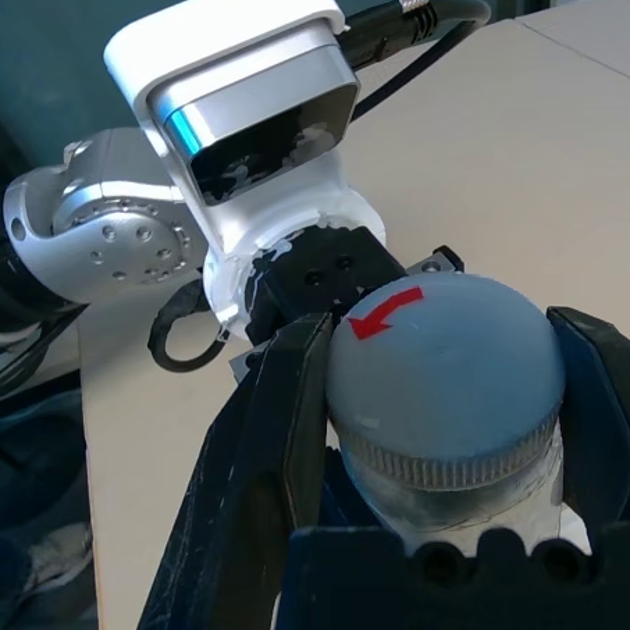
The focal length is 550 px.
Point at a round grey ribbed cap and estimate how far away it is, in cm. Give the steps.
Position in the image: (447, 373)
Edge pixels: (327, 381), (563, 381)
Span in the image = 563 - 327 = 236 px
Physical span ≈ 4.8 cm
Distance = focal length · physical span / span in the image = 550 · 4.8 / 236 = 11.2 cm
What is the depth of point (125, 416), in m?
0.341
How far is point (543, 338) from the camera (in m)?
0.116
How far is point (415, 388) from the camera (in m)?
0.110
